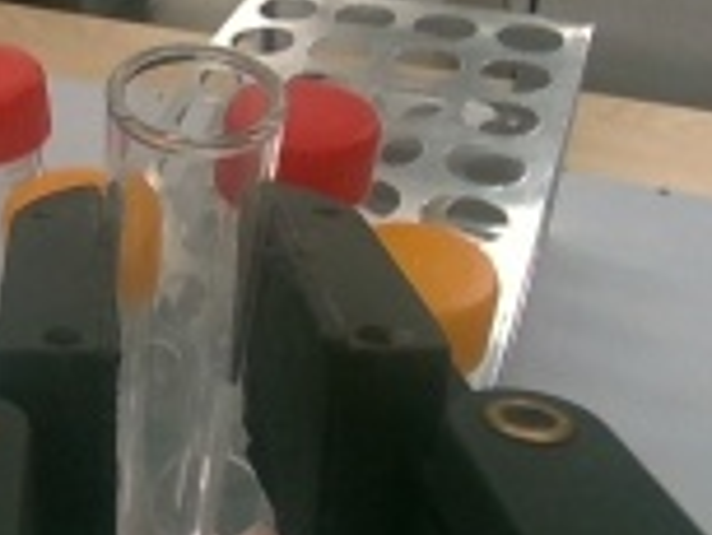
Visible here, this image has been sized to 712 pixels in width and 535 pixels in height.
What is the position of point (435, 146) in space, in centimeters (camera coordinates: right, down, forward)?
(1.8, -3.0, 26.0)

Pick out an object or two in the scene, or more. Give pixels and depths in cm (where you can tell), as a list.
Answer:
- clear uncapped test tube (174, 304)
- metal rack (421, 76): 28.9 cm

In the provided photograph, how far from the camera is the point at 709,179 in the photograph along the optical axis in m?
0.433

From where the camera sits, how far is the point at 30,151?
0.504ft

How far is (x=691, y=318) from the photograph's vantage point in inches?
13.28

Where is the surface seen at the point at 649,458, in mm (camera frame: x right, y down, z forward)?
(74, 50, 289)

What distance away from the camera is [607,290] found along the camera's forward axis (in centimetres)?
34.4

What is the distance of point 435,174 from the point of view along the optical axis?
24.9cm

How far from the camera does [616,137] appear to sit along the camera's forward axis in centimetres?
45.3

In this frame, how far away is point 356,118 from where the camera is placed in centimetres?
14.8

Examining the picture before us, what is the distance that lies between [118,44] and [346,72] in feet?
0.799

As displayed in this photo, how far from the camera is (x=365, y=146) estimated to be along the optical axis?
0.476 ft

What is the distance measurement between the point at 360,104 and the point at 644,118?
1.114 ft
